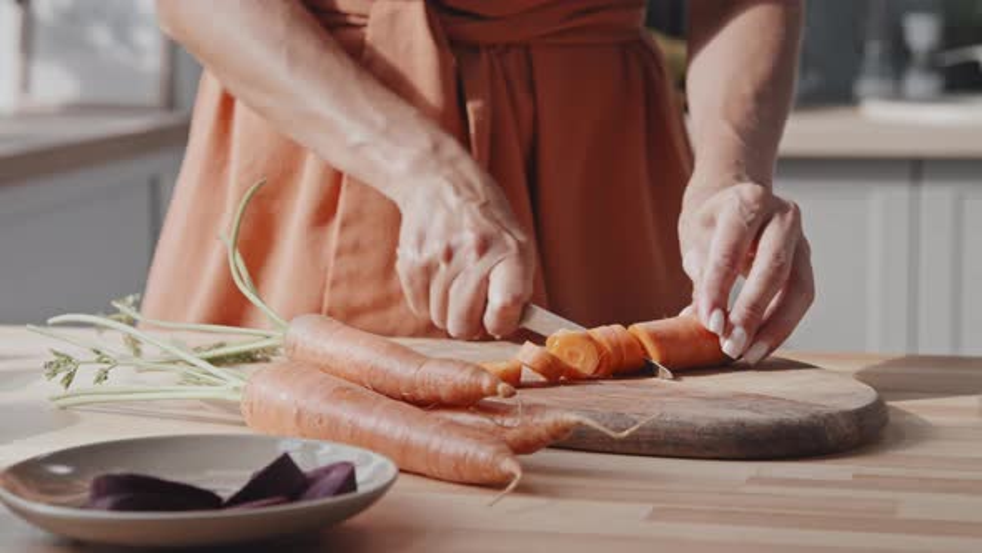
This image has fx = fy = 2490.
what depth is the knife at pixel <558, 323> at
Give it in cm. 164.6 cm
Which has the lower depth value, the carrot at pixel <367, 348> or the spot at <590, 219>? The carrot at pixel <367, 348>
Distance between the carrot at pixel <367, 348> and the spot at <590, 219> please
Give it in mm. 483 mm
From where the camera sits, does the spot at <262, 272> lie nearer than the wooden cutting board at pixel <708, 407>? No
